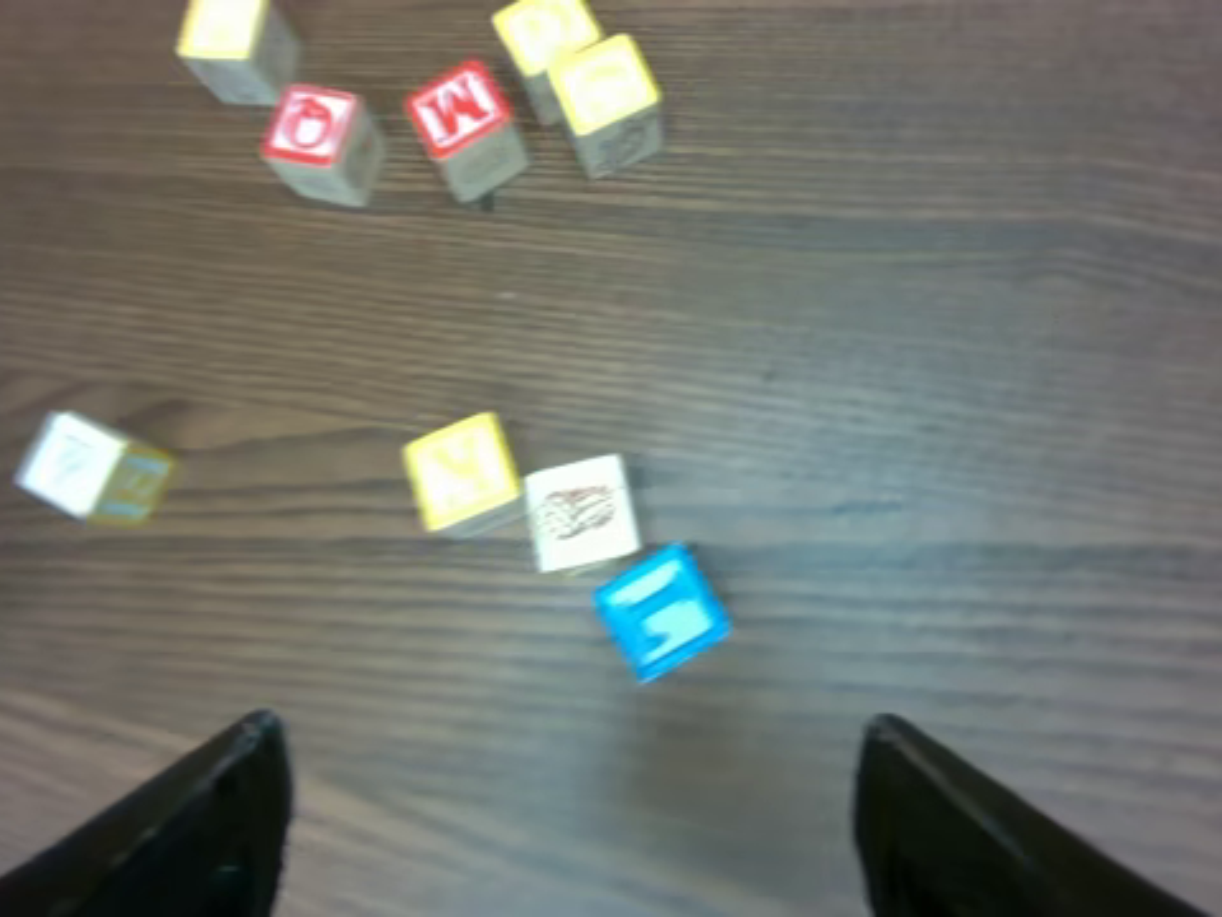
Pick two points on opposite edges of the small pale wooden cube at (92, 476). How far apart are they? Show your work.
Actual size ≈ 3.2 cm
Edges: (74, 516), (114, 431)
Size in pixels = √((114 - 74)² + (516 - 431)²) = 94 px
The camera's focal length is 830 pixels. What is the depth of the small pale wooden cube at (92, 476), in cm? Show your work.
Distance from the camera = focal length · actual size / size in pixels = 830 · 3.2 / 94 = 28.3 cm
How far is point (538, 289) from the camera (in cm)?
29.6
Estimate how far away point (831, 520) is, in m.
0.262
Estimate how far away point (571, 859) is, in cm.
25.6
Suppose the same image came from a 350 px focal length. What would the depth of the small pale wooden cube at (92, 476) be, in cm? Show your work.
Distance from the camera = focal length · actual size / size in pixels = 350 · 3.2 / 94 = 11.9 cm
